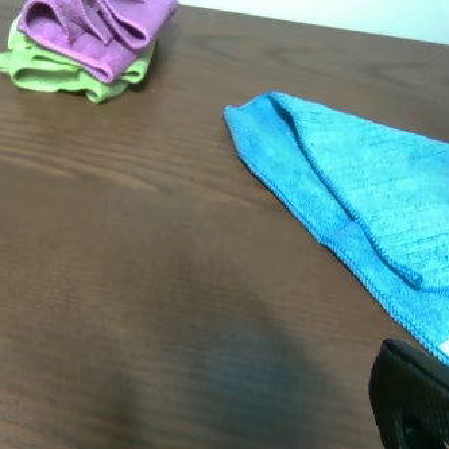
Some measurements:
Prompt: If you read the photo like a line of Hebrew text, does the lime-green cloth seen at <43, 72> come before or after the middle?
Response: After.

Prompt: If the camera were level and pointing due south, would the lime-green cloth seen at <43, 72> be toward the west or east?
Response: East.

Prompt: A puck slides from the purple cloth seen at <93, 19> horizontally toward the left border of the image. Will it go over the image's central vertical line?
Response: No.

